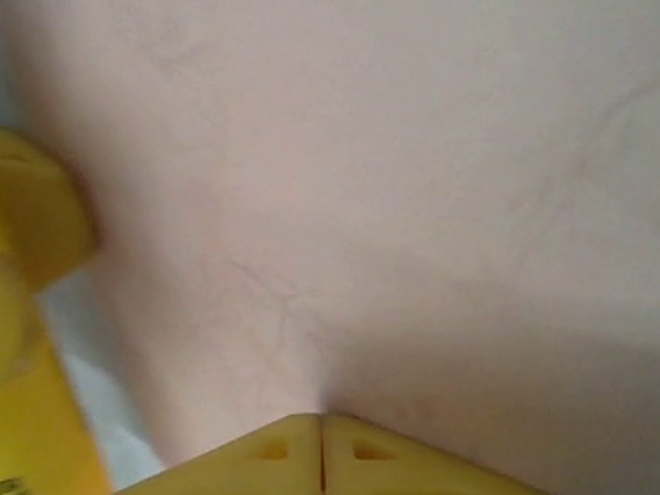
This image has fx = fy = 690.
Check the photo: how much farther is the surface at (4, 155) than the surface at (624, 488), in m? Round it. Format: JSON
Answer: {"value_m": 0.05}
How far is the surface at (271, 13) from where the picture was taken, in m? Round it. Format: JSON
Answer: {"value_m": 0.07}
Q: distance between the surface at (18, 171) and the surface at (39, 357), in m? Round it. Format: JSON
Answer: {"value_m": 0.03}
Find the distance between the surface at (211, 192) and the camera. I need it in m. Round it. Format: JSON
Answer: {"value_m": 0.09}
